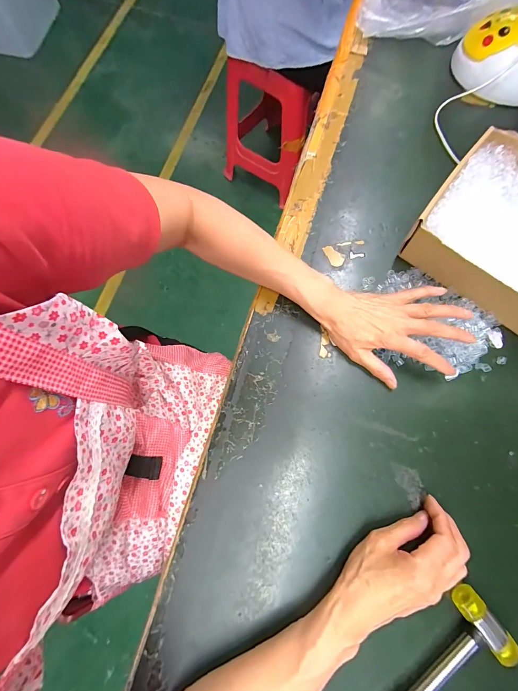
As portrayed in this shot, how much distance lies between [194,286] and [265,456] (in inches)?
37.35

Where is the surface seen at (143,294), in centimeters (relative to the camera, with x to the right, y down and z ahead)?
(-42.3, -19.2, 114.0)

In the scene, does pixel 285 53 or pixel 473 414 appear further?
pixel 285 53

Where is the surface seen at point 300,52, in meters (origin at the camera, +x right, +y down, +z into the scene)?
(0.110, -0.743, 0.736)

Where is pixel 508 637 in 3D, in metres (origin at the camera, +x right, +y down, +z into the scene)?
(0.239, 0.277, 0.267)

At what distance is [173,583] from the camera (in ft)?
1.03

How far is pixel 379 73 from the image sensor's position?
1.620 ft

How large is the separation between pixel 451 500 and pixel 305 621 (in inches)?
7.70

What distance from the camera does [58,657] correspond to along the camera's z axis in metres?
0.86

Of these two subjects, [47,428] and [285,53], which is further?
[285,53]

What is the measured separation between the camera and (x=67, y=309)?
0.20m

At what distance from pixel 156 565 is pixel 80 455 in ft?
0.85

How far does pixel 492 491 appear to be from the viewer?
31.4 centimetres

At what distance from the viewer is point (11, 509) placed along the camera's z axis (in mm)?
189

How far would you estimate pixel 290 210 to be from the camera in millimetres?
421

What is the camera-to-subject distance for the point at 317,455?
0.34 metres

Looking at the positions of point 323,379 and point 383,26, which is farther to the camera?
point 383,26

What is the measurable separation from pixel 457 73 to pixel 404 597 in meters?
0.73

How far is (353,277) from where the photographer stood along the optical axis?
1.276 feet

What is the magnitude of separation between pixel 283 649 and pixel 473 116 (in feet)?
2.55

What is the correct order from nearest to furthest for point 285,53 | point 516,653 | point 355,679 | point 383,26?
1. point 516,653
2. point 355,679
3. point 383,26
4. point 285,53

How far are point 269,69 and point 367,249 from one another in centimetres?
74.5

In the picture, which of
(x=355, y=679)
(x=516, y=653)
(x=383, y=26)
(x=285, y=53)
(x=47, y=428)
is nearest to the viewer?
(x=47, y=428)
